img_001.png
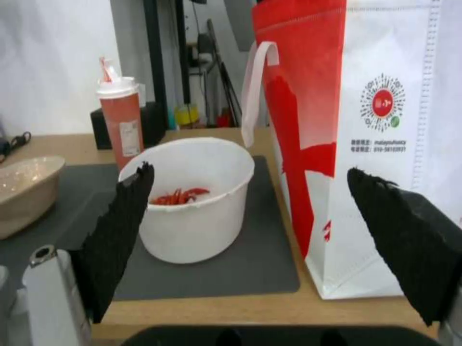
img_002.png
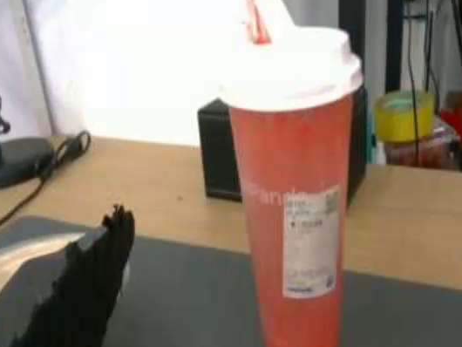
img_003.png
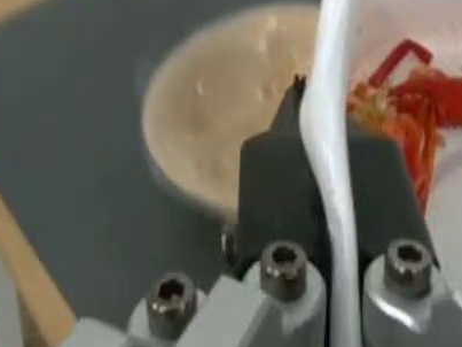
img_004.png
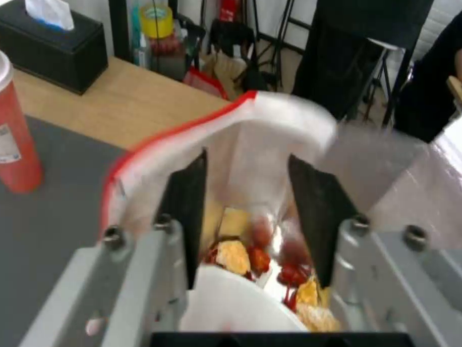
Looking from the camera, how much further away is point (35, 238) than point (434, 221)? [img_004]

Along the optical axis, point (35, 238) is offset behind point (434, 221) by 14.6 centimeters.

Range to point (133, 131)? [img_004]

Point (133, 131) has a depth from the camera of 58.5 centimeters.

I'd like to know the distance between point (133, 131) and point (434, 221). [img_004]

Taking depth into account, point (133, 131) and point (434, 221) are 56.9 centimeters apart.

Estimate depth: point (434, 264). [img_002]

Point (434, 264) has a depth from the camera of 40.9 centimeters.

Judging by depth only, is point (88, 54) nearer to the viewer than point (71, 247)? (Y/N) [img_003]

N

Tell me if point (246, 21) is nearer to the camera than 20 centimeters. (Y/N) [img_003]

N

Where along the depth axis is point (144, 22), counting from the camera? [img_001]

Point (144, 22) appears at a camera distance of 102.5 centimeters.

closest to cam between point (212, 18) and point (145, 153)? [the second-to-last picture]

Between point (145, 153) and point (212, 18), the nearer to the camera turns out to be point (145, 153).

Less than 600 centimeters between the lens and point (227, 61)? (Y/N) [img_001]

Y

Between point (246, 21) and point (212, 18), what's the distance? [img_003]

The Euclidean distance from point (246, 21) to point (212, 18) measures 10.9 centimeters.

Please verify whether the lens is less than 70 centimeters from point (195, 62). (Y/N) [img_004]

N

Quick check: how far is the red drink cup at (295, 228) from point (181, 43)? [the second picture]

The actual distance between the red drink cup at (295, 228) and point (181, 43) is close to 54.7 centimeters.

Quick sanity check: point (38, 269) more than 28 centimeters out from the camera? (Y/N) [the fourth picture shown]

Y

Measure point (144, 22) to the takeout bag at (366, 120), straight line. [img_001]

Straight-line distance, point (144, 22) to the takeout bag at (366, 120): 104.1 centimeters.

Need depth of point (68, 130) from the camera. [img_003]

The camera's distance to point (68, 130) comes out to 45.9 centimeters.

